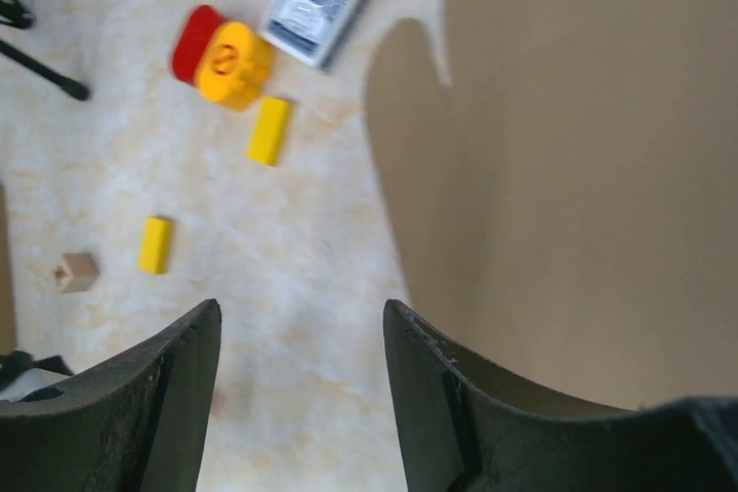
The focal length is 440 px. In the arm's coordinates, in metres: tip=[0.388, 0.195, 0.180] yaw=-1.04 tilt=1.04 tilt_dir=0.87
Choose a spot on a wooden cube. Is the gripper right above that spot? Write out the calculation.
Wooden cube: at (75, 271)
Going straight down, the gripper lands at: (428, 298)
Error right in the image ≈ -0.346 m
Error up in the image ≈ 0.022 m
Image right, in the arm's axes = (cos(yaw), sin(yaw)) = (cos(-1.04), sin(-1.04)) = (0.506, -0.862)
Image up, in the arm's axes = (-sin(yaw), cos(yaw)) = (0.862, 0.506)
Move = error right * image right + error up * image up = -0.346 * (0.506, -0.862) + 0.022 * (0.862, 0.506) = (-0.156, 0.309) m
New position = tip + move = (0.388, 0.195) + (-0.156, 0.309) = (0.232, 0.504) m
Distance to move = sqrt((-0.156)^2 + 0.309^2) = 0.346 m
Lined up (within 0.02 m)? 0.346 >= 0.02, so no
